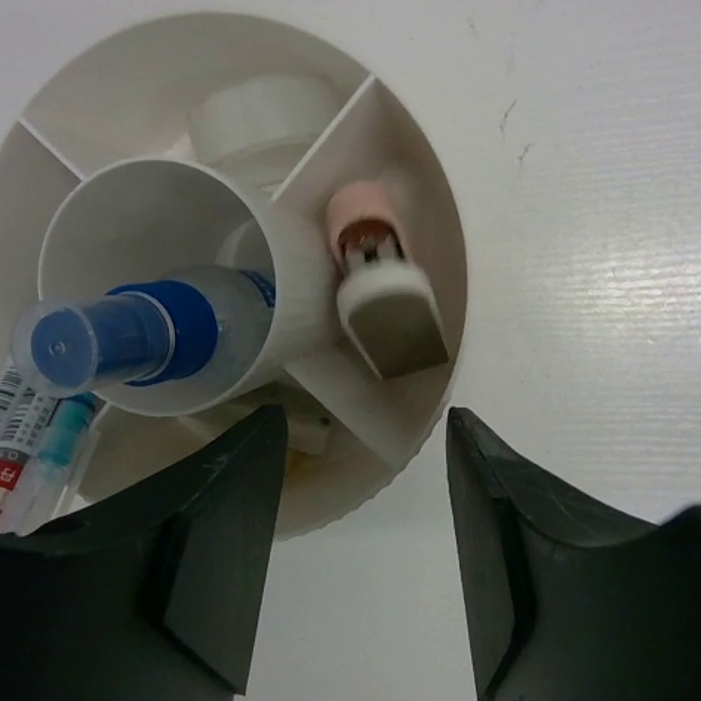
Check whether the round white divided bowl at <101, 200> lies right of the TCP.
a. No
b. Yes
a.
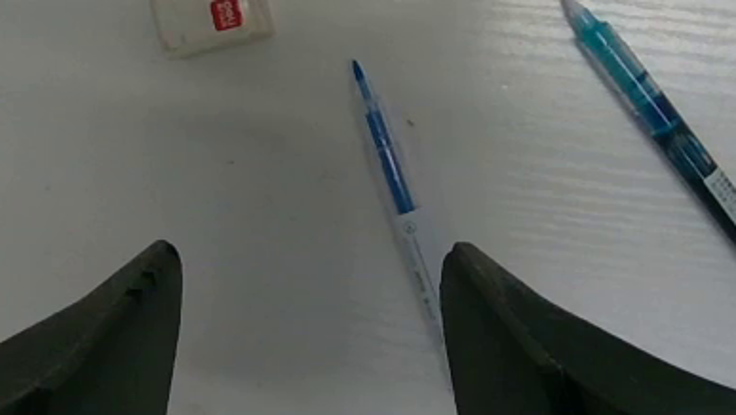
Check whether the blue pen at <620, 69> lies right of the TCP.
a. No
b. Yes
b.
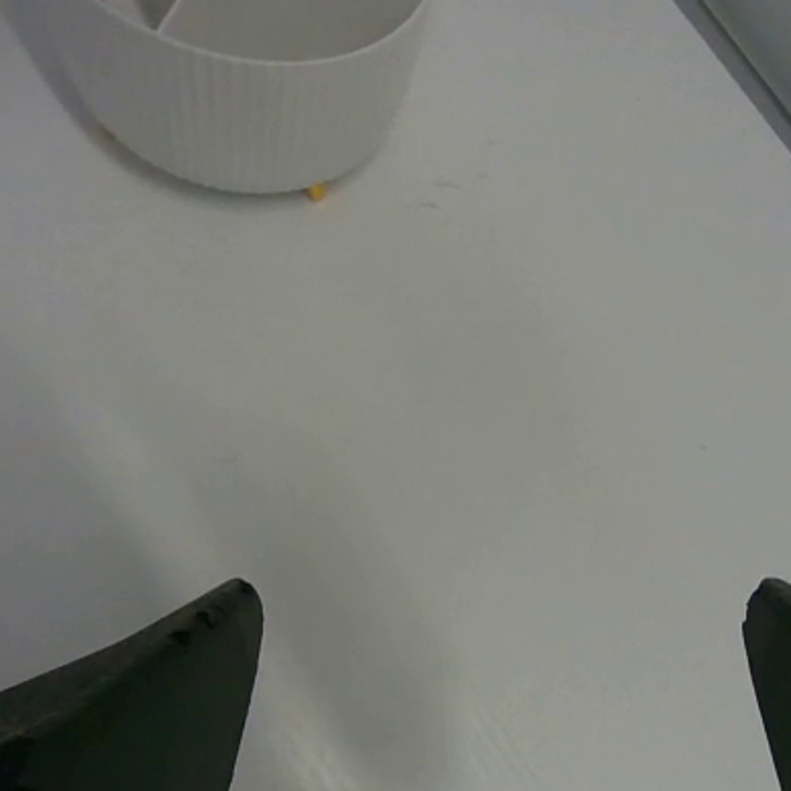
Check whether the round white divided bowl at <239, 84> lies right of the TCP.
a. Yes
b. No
b.
